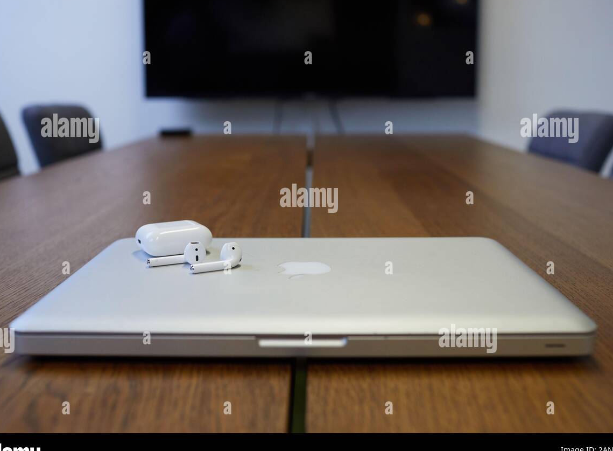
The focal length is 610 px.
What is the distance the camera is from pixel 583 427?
11.3 inches

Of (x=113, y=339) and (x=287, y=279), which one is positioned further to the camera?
(x=287, y=279)

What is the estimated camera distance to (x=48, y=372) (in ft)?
1.12

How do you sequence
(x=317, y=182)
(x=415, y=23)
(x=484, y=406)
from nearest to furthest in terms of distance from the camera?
(x=484, y=406)
(x=317, y=182)
(x=415, y=23)

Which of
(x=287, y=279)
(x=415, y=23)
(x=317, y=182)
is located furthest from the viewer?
(x=415, y=23)

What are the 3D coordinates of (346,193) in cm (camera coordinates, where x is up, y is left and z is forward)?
(5, -6, 97)

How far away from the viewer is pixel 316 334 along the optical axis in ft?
1.11

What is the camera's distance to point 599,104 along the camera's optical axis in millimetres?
3332

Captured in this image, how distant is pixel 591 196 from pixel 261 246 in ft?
2.15

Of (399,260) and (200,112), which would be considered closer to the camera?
(399,260)

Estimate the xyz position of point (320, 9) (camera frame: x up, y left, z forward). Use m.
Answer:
(1.12, -0.07, 3.17)

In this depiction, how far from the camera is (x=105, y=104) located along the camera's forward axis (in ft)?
11.2

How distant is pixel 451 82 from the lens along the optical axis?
10.5 feet

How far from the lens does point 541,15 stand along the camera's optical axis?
3259 millimetres

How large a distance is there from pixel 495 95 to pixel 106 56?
2150 mm

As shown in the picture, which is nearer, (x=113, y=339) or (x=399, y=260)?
(x=113, y=339)

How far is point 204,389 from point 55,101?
3463 millimetres

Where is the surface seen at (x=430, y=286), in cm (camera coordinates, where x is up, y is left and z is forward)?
(-4, -8, 39)

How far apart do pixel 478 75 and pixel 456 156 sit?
6.49 feet

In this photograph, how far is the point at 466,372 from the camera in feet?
1.12

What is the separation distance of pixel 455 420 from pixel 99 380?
19 cm

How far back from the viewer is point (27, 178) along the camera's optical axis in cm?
116

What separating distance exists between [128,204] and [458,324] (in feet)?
2.11
